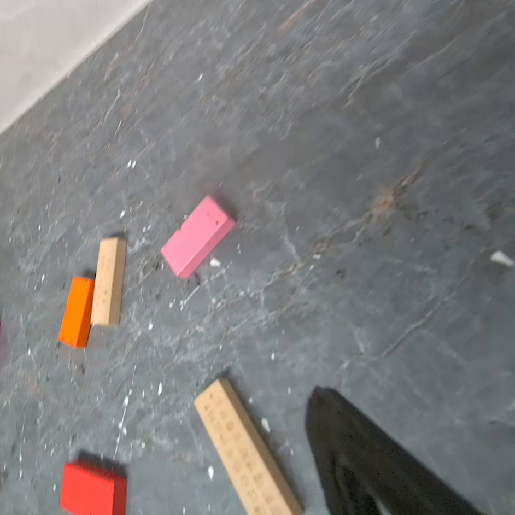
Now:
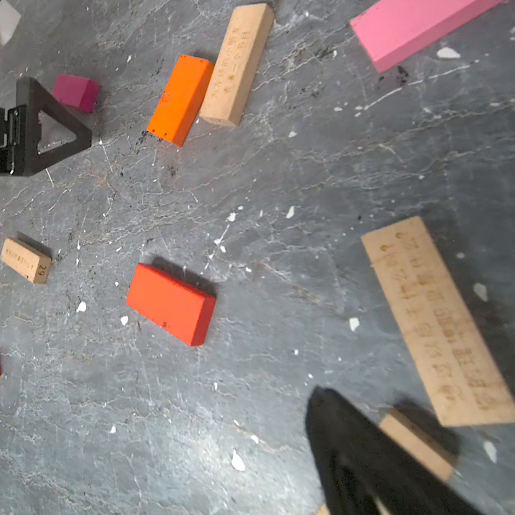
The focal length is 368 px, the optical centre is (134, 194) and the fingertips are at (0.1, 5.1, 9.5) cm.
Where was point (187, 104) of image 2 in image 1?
[82, 313]
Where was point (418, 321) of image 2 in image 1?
[233, 460]
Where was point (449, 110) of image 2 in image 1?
[223, 299]
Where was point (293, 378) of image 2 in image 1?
out of view
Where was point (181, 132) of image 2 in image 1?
[82, 337]
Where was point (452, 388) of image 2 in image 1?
[259, 508]
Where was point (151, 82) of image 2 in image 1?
[60, 295]
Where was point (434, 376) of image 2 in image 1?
[249, 502]
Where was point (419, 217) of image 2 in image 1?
[218, 381]
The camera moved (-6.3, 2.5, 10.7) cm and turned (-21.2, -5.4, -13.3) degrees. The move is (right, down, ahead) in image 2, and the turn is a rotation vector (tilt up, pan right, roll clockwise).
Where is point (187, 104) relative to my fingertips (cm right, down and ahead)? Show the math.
Match in image 1: (82, 313)
Lens distortion: small
Without the rotation = (82, 313) rotated by (21.2, 5.4, 13.3) degrees = (109, 163)
Shift in x = 109 − 187 = -78 px
Pixels from centre = 109 − 134 = -25 px
Depth = (focal length × move right − pixels from centre × move ahead) / shift = (368 × (-6.3) − (-25) × 10.7) / (-78) = (-2318.4 − (-267.5)) / (-78) = -2050.9 / (-78) = 26.3 cm
Right of the camera ≈ 3.8 cm
Down from the camera ≈ -6.0 cm
Offset = (right, down, depth) − fingertips = (3.8, -6.0, 26.3) − (0.1, 5.1, 9.5) = (3.7, -11.1, 16.8) cm
Between the fingers? no
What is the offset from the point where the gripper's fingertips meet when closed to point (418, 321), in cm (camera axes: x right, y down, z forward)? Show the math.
Match in image 1: (233, 460)
Lens distortion: small
Without the rotation = (233, 460) rotated by (21.2, 5.4, 13.3) degrees = (210, 310)
Shift in x = 210 − 418 = -208 px
Pixels from centre = 210 − 134 = 76 px
Depth = (focal length × move right − pixels from centre × move ahead) / shift = (368 × (-6.3) − 76 × 10.7) / (-208) = (-2318.4 − 813.2) / (-208) = -3131.6 / (-208) = 15.1 cm
Right of the camera ≈ 11.7 cm
Down from the camera ≈ 4.9 cm
Offset = (right, down, depth) − fingertips = (11.7, 4.9, 15.1) − (0.1, 5.1, 9.5) = (11.6, -0.2, 5.6) cm
Between the fingers? no
